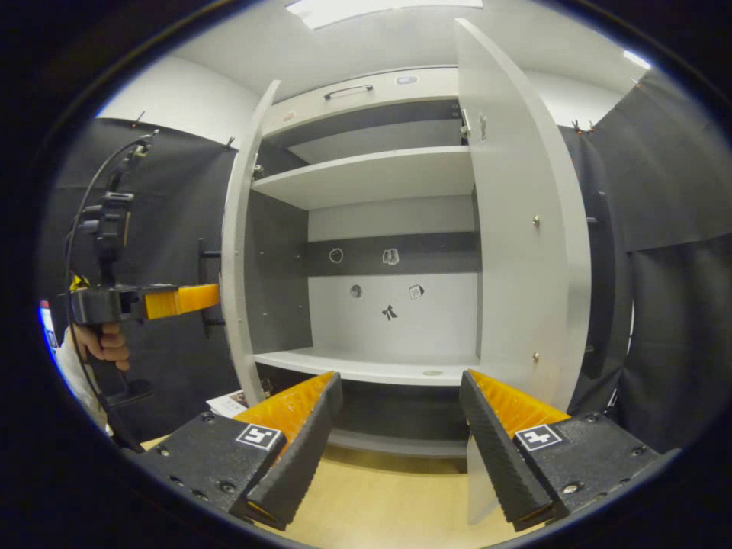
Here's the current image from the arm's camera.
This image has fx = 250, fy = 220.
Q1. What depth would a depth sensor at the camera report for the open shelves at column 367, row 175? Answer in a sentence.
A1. The camera is 0.454 m from the open shelves at column 367, row 175.

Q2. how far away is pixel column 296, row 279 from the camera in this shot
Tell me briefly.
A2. Somewhere near 0.636 m.

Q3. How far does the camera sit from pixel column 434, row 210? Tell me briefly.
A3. 0.587 m, roughly.

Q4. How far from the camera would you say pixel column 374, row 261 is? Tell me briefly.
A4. About 0.634 m from the camera.

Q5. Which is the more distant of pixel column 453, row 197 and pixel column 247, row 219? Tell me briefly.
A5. Probably pixel column 453, row 197.

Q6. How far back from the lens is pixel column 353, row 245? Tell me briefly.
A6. Close to 0.653 m.

